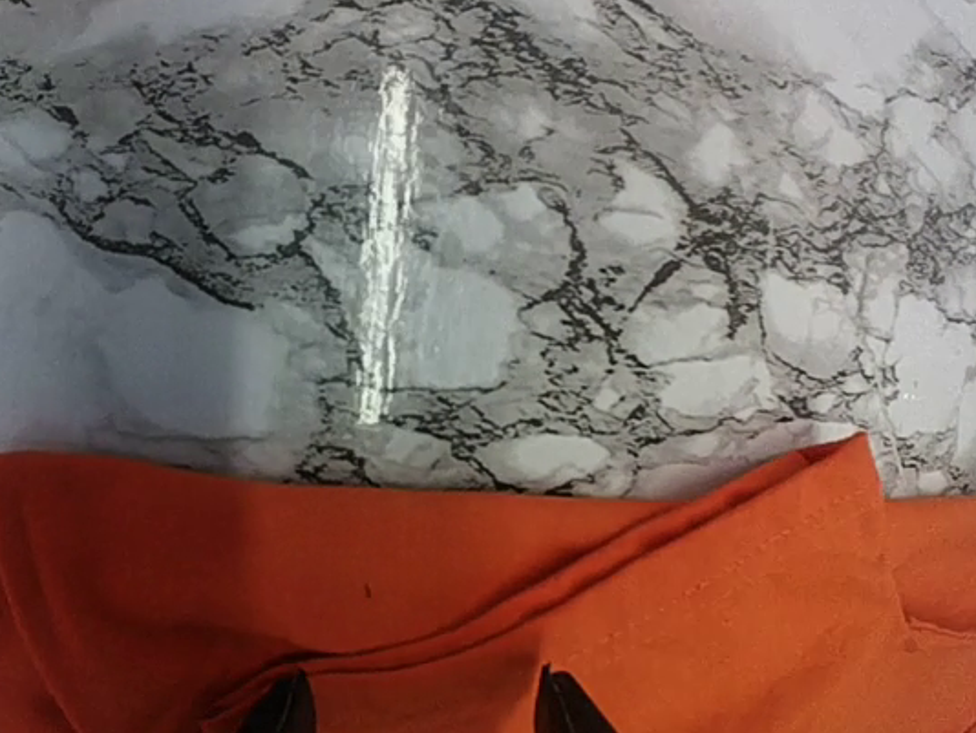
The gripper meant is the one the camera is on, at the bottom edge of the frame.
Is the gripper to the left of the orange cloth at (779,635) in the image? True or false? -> true
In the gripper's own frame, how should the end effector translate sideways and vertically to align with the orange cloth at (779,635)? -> right by 9.6 cm, down by 3.1 cm
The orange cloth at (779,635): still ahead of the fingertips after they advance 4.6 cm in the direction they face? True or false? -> false
